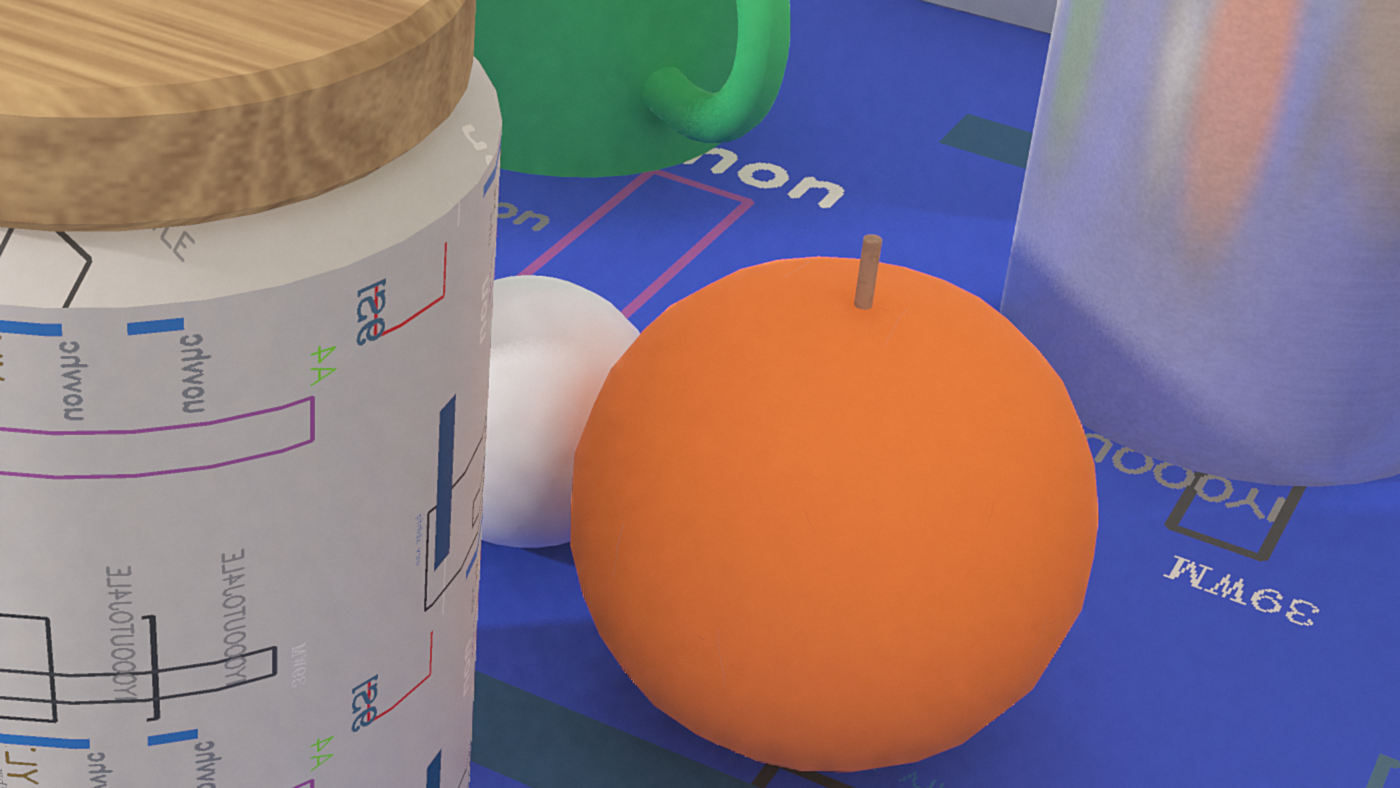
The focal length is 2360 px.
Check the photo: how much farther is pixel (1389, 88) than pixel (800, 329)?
about 59 millimeters
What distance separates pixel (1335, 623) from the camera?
about 381 millimeters
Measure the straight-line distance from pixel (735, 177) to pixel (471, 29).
about 245 millimeters
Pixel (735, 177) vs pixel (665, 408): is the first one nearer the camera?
no
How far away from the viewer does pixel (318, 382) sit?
about 235 millimeters
